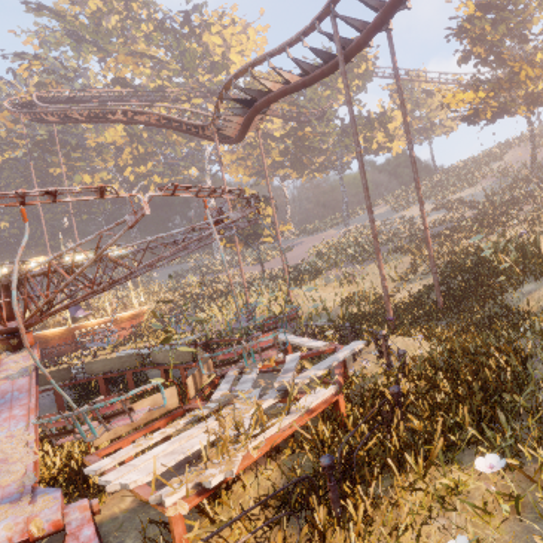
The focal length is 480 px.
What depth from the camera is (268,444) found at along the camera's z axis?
19.2 ft

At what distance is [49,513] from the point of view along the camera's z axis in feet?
17.8

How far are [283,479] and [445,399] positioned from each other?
245 cm

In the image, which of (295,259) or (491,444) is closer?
(491,444)

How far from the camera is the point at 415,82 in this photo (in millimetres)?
61710

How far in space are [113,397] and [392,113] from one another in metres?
53.8

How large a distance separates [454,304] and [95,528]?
11.8 meters

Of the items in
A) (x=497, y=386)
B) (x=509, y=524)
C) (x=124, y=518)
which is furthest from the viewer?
(x=124, y=518)

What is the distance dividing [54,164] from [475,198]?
5218cm

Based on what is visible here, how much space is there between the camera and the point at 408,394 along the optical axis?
290 inches

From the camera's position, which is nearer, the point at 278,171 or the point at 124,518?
the point at 124,518

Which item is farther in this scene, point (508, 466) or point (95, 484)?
point (95, 484)

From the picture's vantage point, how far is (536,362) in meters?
6.70

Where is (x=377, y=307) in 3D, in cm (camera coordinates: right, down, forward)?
(477, 156, 2065)

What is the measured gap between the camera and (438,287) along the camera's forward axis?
47.8ft

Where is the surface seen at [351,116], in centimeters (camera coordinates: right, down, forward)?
(240, -453, 1351)

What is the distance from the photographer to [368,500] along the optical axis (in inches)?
197

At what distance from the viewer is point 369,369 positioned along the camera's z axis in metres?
11.7

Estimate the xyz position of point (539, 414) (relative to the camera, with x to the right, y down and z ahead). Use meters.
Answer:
(3.03, 1.61, 5.05)

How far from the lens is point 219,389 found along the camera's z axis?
873cm

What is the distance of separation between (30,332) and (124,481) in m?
5.23

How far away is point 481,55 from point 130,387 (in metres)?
32.8

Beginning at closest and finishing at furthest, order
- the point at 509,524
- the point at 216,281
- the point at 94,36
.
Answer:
the point at 509,524 < the point at 216,281 < the point at 94,36
